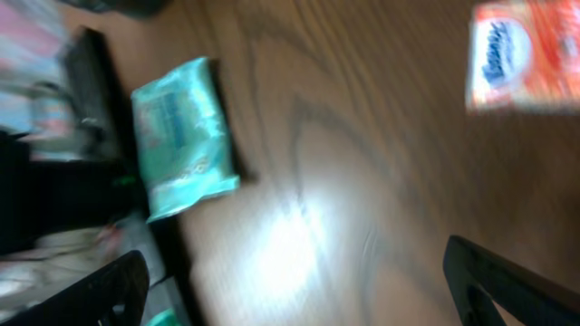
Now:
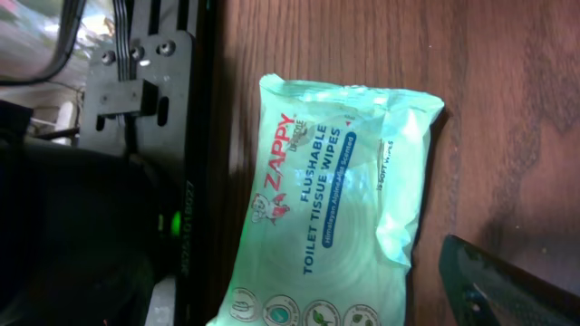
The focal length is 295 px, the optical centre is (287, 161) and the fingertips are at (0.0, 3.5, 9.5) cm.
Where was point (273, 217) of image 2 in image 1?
[153, 145]
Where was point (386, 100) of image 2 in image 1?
[179, 72]
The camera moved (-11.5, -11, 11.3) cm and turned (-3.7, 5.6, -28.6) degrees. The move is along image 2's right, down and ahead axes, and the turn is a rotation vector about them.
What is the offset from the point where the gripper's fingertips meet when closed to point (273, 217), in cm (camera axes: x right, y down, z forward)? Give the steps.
Same point in image 1: (153, 145)
Lens distortion: small
Without the rotation = (153, 145) rotated by (3.7, -5.6, 28.6) degrees = (147, 52)
Parallax in y = 52 - 217 = -165 px
Pixels from centre = 52 - 161 = -109 px
Depth = (focal length * move down - pixels from centre * move ahead) / parallax = (295 * (-11) - (-109) * 11.3) / (-165) = (-3245 - (-1231.7)) / (-165) = -2013.3 / (-165) = 12.2 cm
Right of the camera = (x - centre x) * depth / focal length = (273 - 287) * 12.2 / 295 = -0.6 cm
Down from the camera = (y - centre y) * depth / focal length = (217 - 161) * 12.2 / 295 = 2.3 cm
Offset = (right, down, depth) - fingertips = (-0.6, 2.3, 12.2) - (0.0, 3.5, 9.5) = (-0.6, -1.2, 2.7) cm
Between the fingers? no
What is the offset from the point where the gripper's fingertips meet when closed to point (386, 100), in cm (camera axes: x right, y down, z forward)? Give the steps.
Same point in image 1: (179, 72)
Lens distortion: small
Without the rotation = (179, 72) rotated by (3.7, -5.6, 28.6) degrees = (208, -3)
Parallax in x = 208 - 386 = -178 px
Pixels from centre = 208 - 287 = -79 px
Depth = (focal length * move right - pixels from centre * move ahead) / parallax = (295 * (-11.5) - (-79) * 11.3) / (-178) = (-3392.5 - (-892.7)) / (-178) = -2499.8 / (-178) = 14.0 cm
Right of the camera = (x - centre x) * depth / focal length = (386 - 287) * 14.0 / 295 = 4.7 cm
Down from the camera = (y - centre y) * depth / focal length = (100 - 161) * 14.0 / 295 = -2.9 cm
Offset = (right, down, depth) - fingertips = (4.7, -2.9, 14.0) - (0.0, 3.5, 9.5) = (4.7, -6.4, 4.5) cm
Between the fingers? no
